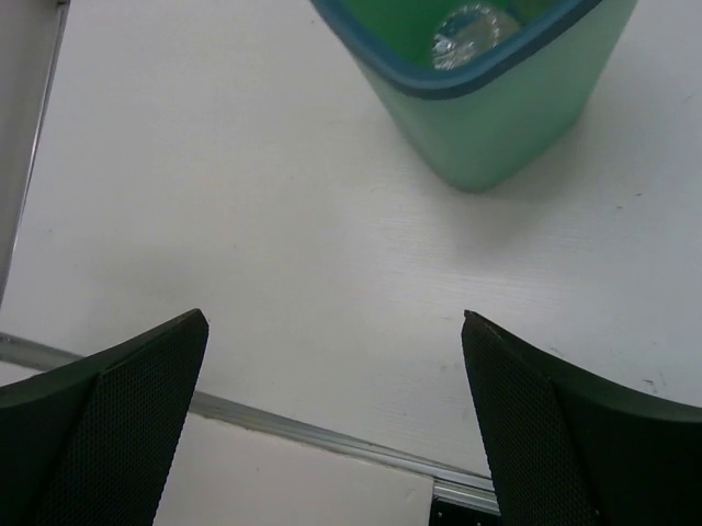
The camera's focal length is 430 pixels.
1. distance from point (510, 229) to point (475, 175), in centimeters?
8.5 cm.
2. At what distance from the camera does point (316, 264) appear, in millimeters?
544 mm.
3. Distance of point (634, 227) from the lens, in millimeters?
432 mm.
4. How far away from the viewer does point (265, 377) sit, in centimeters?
54.9 cm.
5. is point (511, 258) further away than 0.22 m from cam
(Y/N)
Y.
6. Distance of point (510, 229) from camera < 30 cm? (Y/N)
N.
